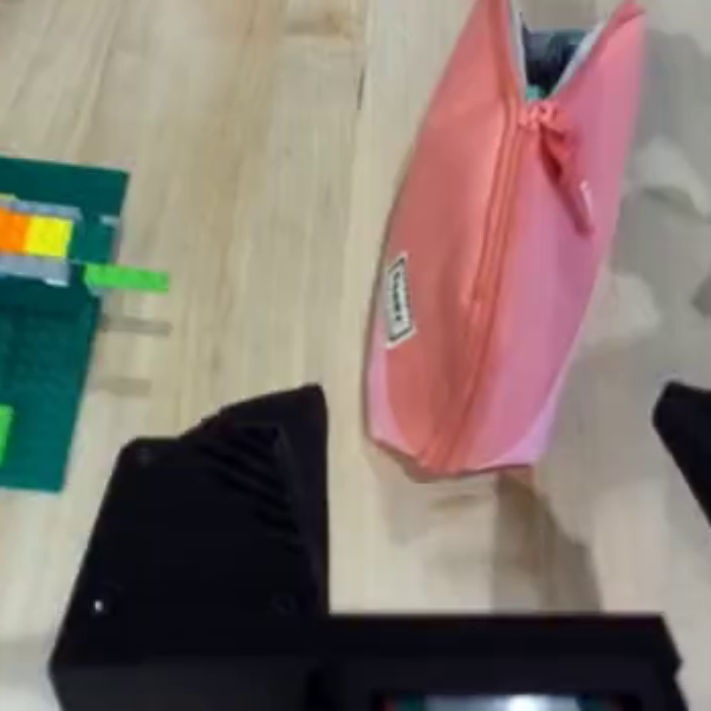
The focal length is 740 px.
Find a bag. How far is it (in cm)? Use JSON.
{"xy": [504, 212], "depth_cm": 27.1}
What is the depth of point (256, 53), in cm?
40.4
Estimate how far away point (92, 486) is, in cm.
31.0
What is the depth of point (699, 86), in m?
0.422
